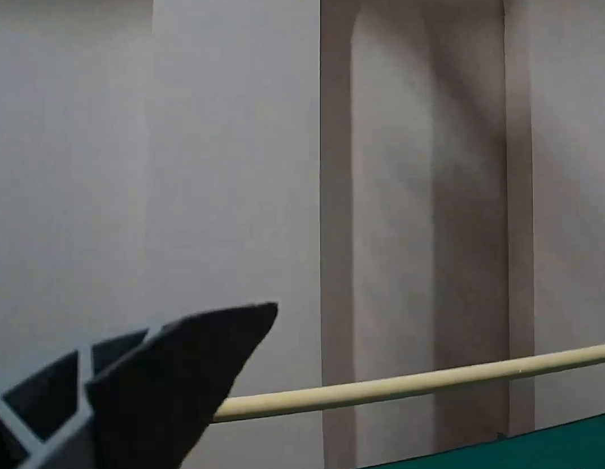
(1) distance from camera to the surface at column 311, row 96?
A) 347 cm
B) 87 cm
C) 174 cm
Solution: C
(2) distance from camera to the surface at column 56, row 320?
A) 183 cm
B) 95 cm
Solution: A
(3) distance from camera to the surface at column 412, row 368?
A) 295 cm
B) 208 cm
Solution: B
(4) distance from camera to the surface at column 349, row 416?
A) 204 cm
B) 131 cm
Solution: A
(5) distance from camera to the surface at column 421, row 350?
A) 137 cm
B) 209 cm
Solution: B
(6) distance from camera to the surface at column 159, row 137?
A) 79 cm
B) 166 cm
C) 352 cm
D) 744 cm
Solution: B
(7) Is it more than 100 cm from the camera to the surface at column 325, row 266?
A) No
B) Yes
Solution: B
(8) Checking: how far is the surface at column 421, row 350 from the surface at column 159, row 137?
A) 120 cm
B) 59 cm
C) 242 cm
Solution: A
